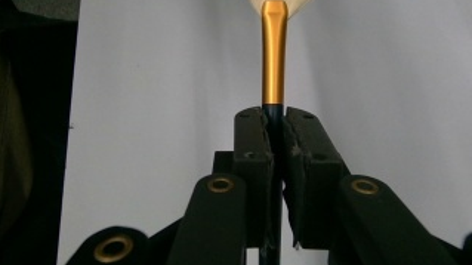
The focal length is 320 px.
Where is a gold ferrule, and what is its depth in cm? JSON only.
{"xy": [272, 55], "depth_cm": 8.8}
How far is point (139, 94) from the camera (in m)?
0.21
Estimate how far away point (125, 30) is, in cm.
23.4
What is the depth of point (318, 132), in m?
0.08
